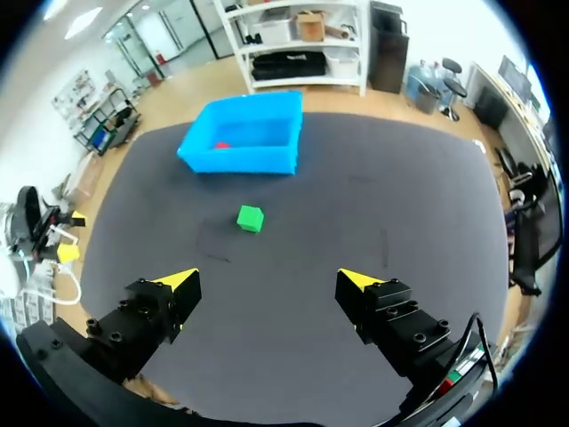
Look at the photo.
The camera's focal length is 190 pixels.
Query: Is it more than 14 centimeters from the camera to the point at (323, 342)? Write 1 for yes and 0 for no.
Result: 1
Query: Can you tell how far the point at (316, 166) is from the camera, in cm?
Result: Depth: 32.8 centimeters.
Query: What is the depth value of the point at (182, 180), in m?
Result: Somewhere near 0.387 meters.
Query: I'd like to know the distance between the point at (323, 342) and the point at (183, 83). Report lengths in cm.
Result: I get 345.9 centimeters.
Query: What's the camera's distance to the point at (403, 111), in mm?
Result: The camera is 1227 millimeters from the point at (403, 111).
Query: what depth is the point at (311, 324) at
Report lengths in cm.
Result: 22.2 centimeters from the camera.
